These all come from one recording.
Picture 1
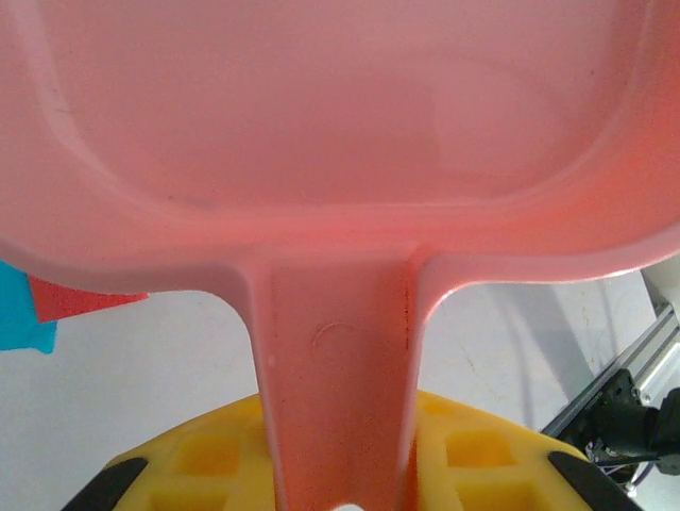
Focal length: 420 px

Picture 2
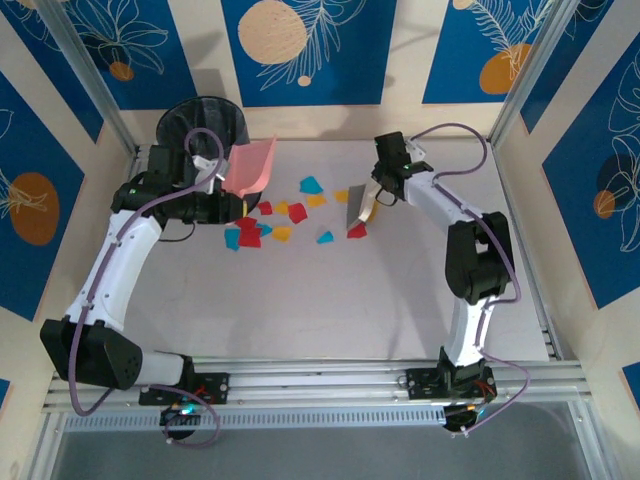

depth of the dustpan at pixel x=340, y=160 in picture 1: 8.7cm
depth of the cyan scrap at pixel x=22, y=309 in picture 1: 26.4cm
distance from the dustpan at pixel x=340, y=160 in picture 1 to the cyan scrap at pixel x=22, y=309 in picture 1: 27.5cm
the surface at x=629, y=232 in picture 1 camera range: 6.2cm
